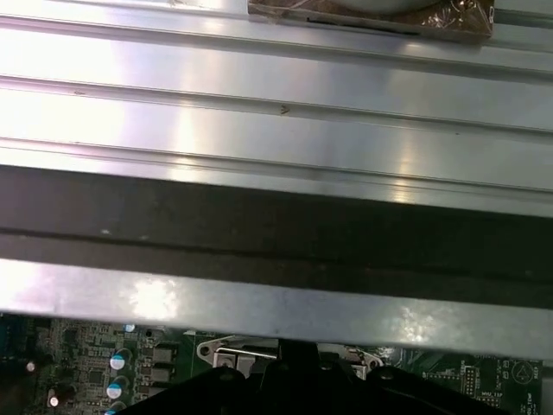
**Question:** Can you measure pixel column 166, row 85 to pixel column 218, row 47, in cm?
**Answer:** 4.2

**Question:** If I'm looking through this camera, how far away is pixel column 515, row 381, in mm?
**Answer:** 191

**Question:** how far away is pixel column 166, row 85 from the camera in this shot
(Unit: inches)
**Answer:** 8.7

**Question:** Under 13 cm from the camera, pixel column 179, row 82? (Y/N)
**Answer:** N

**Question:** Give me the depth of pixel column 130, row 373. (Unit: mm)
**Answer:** 186

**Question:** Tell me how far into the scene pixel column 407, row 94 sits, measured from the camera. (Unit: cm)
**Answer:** 22.4

